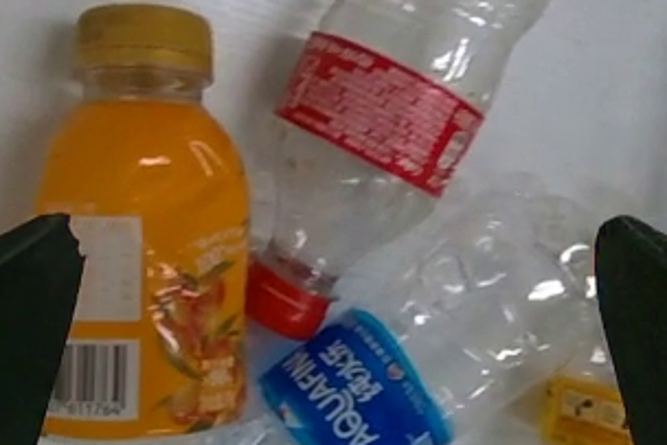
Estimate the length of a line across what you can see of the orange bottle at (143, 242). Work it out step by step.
Physical size ≈ 11.4 cm
Opposite edges: (136, 5), (149, 434)
Size in the image = sqrt((149 - 136)^2 + (434 - 5)^2) = 429 px
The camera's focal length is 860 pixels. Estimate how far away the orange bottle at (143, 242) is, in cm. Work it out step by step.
Distance from the camera = focal length * physical size / size in the image = 860 * 11.4 / 429 = 22.9 cm
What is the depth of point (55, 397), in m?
0.21
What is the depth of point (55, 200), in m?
0.22
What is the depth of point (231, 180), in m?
0.24
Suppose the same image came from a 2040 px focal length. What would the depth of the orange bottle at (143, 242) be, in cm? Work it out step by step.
Distance from the camera = focal length * physical size / size in the image = 2040 * 11.4 / 429 = 54.2 cm
